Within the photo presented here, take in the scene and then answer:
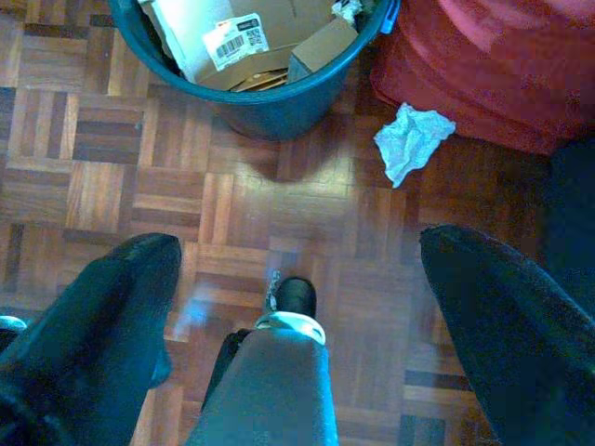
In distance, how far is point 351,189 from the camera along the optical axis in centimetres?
63.5

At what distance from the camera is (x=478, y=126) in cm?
57.7

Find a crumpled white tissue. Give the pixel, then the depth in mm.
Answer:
(409, 141), 600 mm

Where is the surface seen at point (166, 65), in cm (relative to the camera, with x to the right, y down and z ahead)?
(-14.7, -17.3, 42.3)

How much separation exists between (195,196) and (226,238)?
89 mm

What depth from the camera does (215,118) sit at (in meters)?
0.649

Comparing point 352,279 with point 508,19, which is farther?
point 352,279

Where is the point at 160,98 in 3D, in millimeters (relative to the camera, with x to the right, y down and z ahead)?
(-238, -209, 655)

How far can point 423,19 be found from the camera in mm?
418

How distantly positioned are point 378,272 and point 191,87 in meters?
0.419

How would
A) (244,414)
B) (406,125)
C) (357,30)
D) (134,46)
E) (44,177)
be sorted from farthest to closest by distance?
(44,177) > (406,125) > (357,30) > (134,46) > (244,414)

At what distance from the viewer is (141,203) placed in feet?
2.133

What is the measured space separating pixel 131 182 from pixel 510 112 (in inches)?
23.82

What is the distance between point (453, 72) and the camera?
472 mm

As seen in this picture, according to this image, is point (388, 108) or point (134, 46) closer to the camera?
point (134, 46)

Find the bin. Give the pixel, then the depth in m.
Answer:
(278, 103), 0.392 m

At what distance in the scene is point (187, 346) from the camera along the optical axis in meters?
0.639

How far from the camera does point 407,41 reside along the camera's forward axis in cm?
46.0

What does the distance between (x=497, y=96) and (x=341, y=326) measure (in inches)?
16.31
